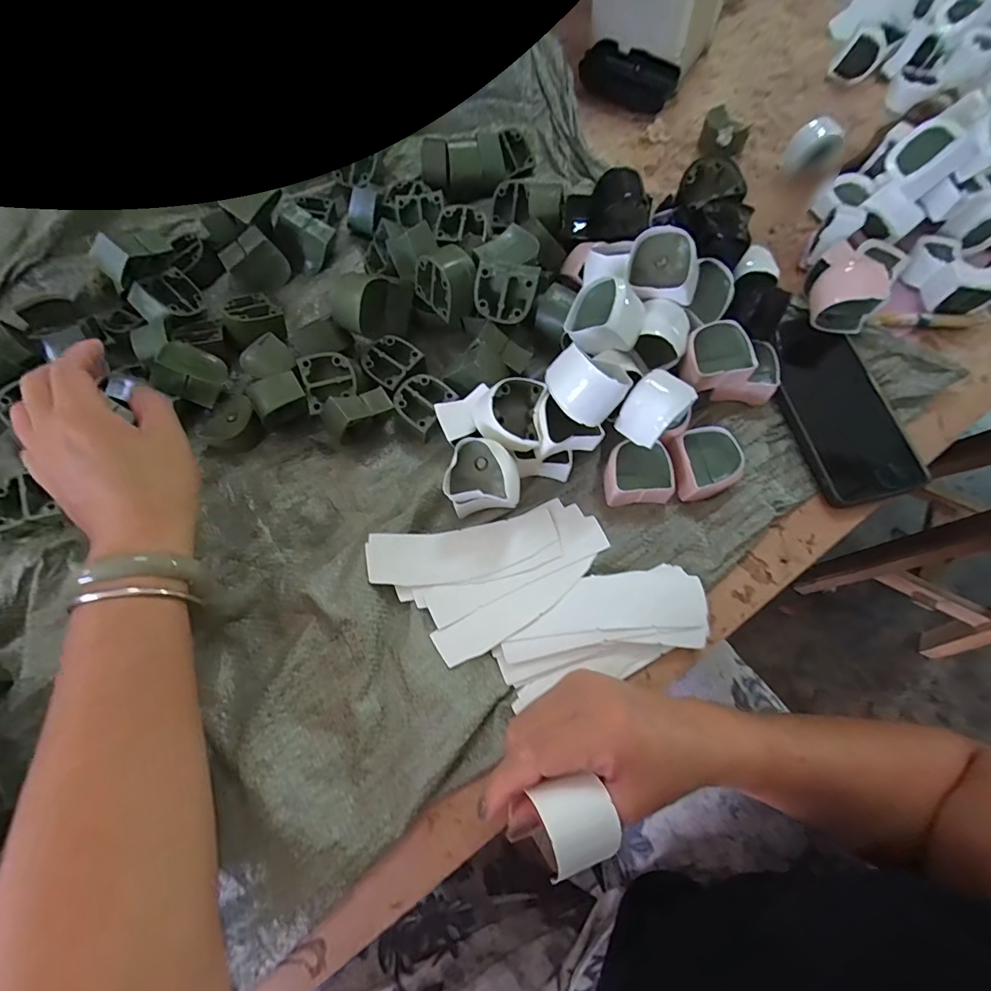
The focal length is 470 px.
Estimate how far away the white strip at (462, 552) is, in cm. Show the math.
Endpoints: (366, 567), (557, 535)
True size ≈ 13.8 cm
Apparent size = √((557 − 366)² + (567 − 535)²) = 194 px
Depth = focal length × true size ÷ apparent size = 470 × 13.8 ÷ 194 = 33.4 cm
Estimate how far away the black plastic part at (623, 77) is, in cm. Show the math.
Endpoints: (580, 60), (673, 95)
True size ≈ 11.4 cm
Apparent size = √((673 − 580)² + (95 − 60)²) = 99 px
Depth = focal length × true size ÷ apparent size = 470 × 11.4 ÷ 99 = 54.1 cm
